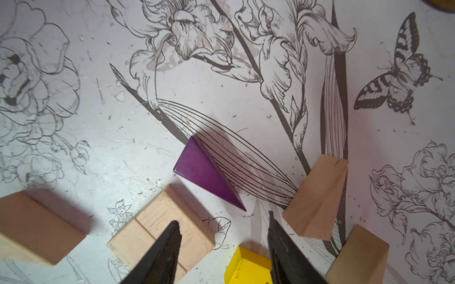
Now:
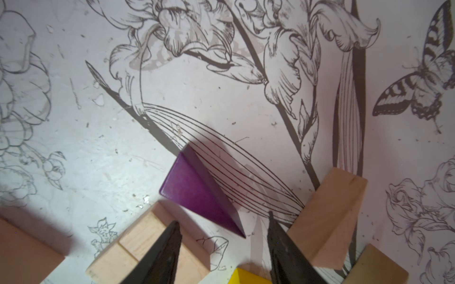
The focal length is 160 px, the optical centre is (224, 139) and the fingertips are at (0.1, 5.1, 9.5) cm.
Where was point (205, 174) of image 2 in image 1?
[211, 158]
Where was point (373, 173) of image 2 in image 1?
[358, 159]
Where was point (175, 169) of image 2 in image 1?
[187, 150]
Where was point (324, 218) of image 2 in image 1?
[313, 196]
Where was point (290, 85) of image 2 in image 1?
[282, 83]
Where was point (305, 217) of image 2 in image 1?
[298, 198]
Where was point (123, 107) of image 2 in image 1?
[140, 102]
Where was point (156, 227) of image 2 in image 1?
[169, 205]
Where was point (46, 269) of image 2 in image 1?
[68, 246]
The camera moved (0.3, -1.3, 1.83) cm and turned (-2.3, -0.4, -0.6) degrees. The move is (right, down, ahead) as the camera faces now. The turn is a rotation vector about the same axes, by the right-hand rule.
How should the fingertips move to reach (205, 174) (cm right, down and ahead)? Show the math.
Same point in image 1: (211, 158)
Lens distortion: small
With the camera's turn undone = (211, 158) rotated by (2.3, 0.4, 0.6) degrees = (212, 151)
Shift in y = 151 - 174 = -23 px
Pixels from centre = 151 - 139 = 12 px
Depth = (focal length · move down - pixels from centre · move ahead) / shift = (160 · (-1.3) - 12 · 1.83) / (-23) = (-208 - 21.96) / (-23) = -229.96 / (-23) = 10.0 cm
Right of the camera ≈ -1.1 cm
Down from the camera ≈ 2.0 cm
Offset = (right, down, depth) - fingertips = (-1.1, 2.0, 10.0) - (0.1, 5.1, 9.5) = (-1.2, -3.1, 0.5) cm
If I closed now, would that point be between the fingertips? no
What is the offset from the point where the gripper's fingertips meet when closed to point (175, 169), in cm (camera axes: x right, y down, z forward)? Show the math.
Same point in image 1: (187, 150)
Lens distortion: small
With the camera's turn undone = (187, 150) rotated by (2.3, 0.4, 0.6) degrees = (188, 143)
Shift in y = 143 - 169 = -26 px
Pixels from centre = 143 - 139 = 4 px
Depth = (focal length · move down - pixels from centre · move ahead) / shift = (160 · (-1.3) - 4 · 1.83) / (-26) = (-208 - 7.32) / (-26) = -215.32 / (-26) = 8.3 cm
Right of the camera = (x - centre x) · depth / focal length = (175 - 224) · 8.3 / 160 = -2.5 cm
Down from the camera = (y - centre y) · depth / focal length = (169 - 139) · 8.3 / 160 = 1.6 cm
Offset = (right, down, depth) - fingertips = (-2.5, 1.6, 8.3) - (0.1, 5.1, 9.5) = (-2.6, -3.5, -1.2) cm
If I closed now, would that point be between the fingertips? no
